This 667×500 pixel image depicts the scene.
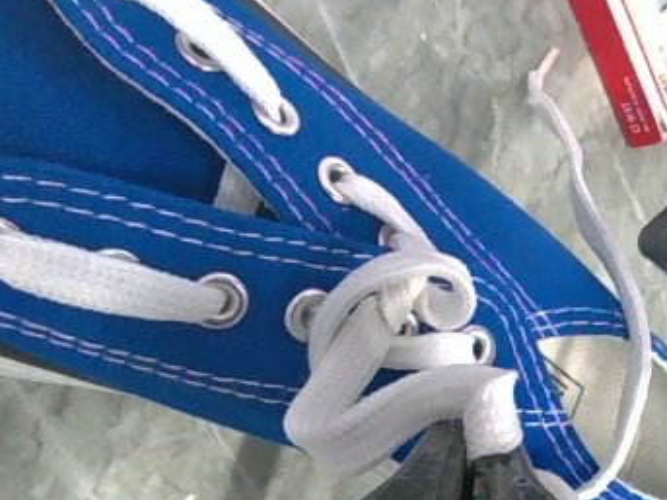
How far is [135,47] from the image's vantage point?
14.7 cm

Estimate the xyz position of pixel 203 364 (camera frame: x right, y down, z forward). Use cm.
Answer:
(-2.1, 1.9, 14.6)

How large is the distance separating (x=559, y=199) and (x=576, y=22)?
5.5 centimetres

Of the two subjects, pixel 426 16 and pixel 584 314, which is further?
pixel 426 16

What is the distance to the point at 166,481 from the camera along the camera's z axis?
191 millimetres

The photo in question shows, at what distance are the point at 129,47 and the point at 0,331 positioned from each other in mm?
49

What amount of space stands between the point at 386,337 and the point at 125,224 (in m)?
0.04

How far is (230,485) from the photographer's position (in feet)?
0.65

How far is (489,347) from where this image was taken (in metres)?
0.16

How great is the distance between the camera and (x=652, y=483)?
0.18 m

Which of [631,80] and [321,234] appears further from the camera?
[631,80]

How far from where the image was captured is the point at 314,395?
13.7 cm

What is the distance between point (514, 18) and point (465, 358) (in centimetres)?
12.6

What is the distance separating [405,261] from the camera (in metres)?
0.15

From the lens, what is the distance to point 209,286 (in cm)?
14.2

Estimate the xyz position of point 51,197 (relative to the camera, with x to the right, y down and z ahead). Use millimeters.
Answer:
(-40, -7, 135)

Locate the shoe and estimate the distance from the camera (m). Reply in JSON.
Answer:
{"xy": [107, 176], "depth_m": 0.146}

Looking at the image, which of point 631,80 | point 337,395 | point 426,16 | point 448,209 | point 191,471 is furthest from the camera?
point 631,80
